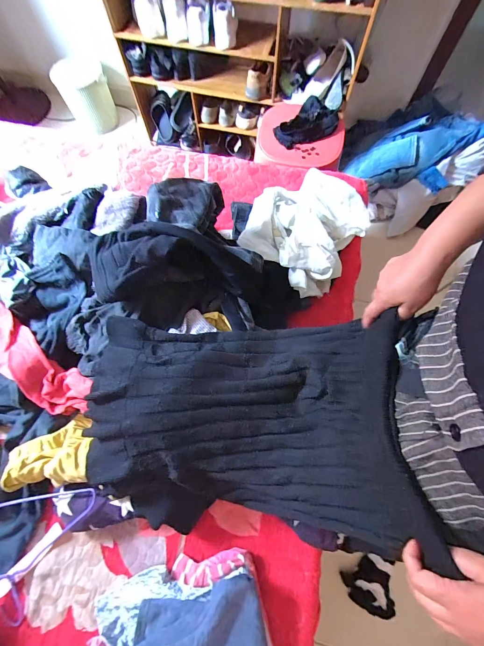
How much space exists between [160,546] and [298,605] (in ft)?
0.964

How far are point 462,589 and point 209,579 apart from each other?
0.465 m

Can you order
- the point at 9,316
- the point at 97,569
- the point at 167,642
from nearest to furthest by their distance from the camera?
the point at 167,642, the point at 97,569, the point at 9,316

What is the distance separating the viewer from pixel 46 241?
0.735 meters

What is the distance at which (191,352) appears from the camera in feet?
1.796

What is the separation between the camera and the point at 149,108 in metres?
1.335

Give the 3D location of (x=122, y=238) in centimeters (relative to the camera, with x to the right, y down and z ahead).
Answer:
(-24.7, -17.4, 58.7)

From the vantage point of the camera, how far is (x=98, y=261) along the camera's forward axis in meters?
0.567

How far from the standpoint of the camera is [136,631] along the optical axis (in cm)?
49.9

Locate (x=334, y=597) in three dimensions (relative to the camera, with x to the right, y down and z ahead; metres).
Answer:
(0.297, 0.883, 0.916)

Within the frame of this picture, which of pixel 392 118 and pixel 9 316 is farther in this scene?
pixel 392 118

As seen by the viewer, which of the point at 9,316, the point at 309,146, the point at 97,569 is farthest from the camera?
the point at 309,146

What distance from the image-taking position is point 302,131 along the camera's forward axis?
3.112 ft

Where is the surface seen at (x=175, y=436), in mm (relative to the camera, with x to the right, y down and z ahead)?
(-114, 195, 489)

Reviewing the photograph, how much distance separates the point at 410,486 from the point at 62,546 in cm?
69.2

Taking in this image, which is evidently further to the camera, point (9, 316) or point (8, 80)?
point (8, 80)

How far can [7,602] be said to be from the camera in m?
0.571

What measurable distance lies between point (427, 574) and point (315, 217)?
679 mm

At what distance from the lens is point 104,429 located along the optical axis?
51.4 centimetres

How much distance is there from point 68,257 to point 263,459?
25.49 inches

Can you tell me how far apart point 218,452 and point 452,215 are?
1.569 feet

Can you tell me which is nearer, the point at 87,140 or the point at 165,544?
the point at 165,544

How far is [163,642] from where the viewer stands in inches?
19.12
